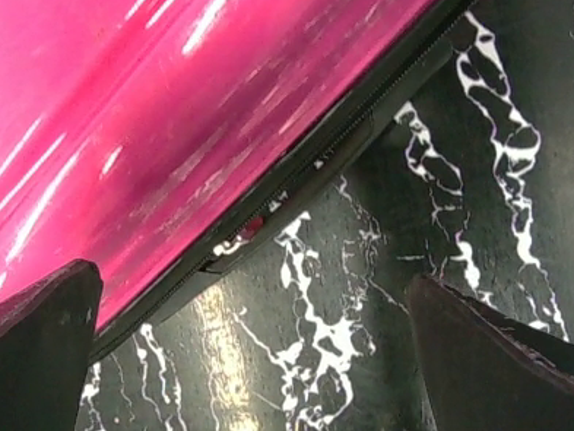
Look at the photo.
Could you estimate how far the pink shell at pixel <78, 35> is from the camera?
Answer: I'd estimate 14.6 centimetres.
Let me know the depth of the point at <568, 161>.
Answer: Estimated at 33.3 centimetres.
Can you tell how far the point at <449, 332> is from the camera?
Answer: I'd estimate 12.2 centimetres.
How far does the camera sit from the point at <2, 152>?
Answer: About 15.7 centimetres.
